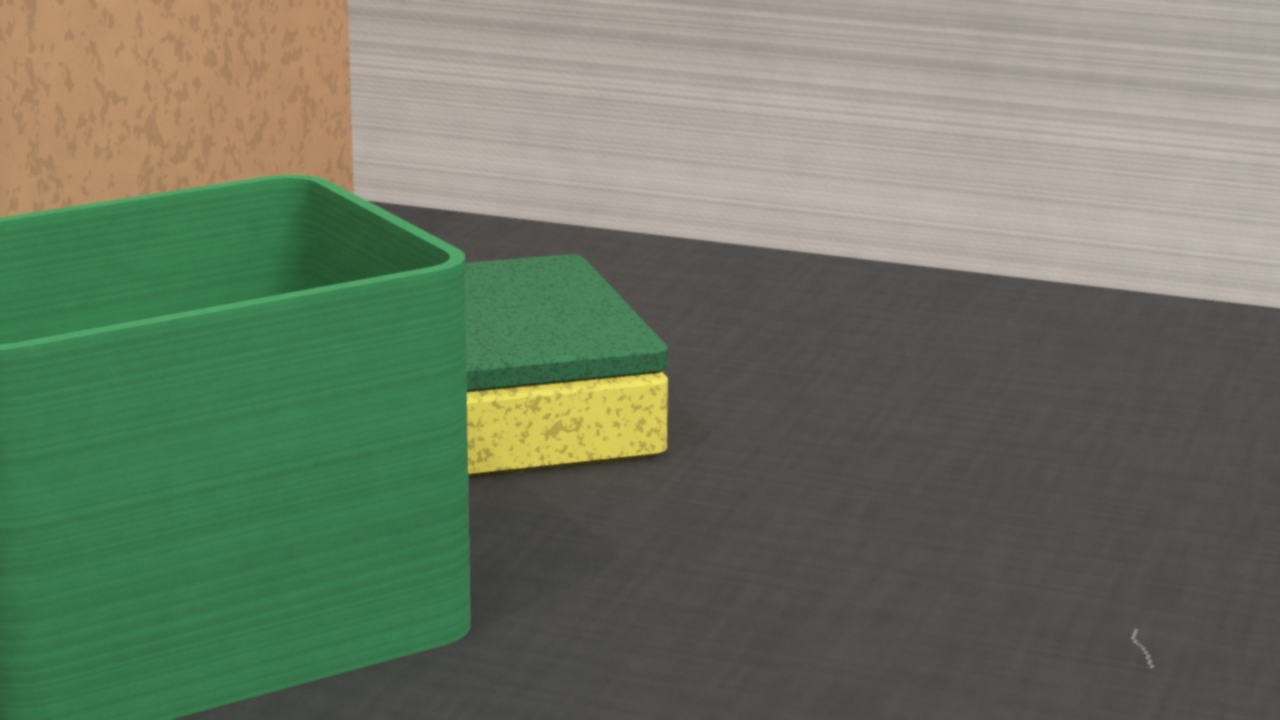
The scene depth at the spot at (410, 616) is 44 centimeters.
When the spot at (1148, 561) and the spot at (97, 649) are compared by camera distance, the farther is the spot at (1148, 561).
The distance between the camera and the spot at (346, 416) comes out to 42 centimeters.
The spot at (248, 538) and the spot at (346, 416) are 3 centimeters apart.
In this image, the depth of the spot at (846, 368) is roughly 58 centimeters.
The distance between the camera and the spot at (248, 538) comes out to 42 centimeters.
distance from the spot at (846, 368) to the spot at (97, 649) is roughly 23 centimeters
